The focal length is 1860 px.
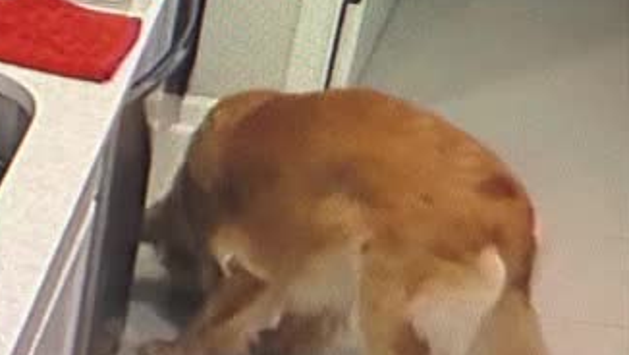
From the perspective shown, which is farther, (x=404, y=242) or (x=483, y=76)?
(x=483, y=76)

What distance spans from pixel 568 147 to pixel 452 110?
246 millimetres

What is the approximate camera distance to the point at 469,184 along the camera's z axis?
8.84 ft

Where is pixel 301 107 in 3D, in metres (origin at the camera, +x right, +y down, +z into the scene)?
(-0.02, -0.11, 2.80)

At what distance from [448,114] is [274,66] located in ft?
1.71

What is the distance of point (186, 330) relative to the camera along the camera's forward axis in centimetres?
295

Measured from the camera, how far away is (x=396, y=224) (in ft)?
8.64

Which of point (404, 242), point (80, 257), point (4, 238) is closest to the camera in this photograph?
point (4, 238)

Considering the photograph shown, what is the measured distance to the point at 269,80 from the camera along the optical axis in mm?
3439

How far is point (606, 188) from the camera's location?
366 centimetres

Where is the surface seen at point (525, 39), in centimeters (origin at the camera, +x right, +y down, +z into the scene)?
(47, -31, 417)

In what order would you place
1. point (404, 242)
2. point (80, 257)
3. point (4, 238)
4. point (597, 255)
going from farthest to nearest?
point (597, 255)
point (404, 242)
point (80, 257)
point (4, 238)

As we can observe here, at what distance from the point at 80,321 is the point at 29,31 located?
43 cm

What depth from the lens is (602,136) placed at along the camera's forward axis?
3.84 m

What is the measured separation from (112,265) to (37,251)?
894 millimetres

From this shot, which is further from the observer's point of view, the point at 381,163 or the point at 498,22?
the point at 498,22

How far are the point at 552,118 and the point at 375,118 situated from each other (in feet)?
3.84

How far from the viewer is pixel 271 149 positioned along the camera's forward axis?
9.01 feet

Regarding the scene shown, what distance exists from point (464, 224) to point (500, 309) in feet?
0.50

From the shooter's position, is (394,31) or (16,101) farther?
(394,31)

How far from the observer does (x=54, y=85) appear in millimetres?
1967

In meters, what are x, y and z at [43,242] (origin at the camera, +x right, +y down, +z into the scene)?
(-0.25, 0.06, 1.70)

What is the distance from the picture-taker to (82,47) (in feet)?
6.62
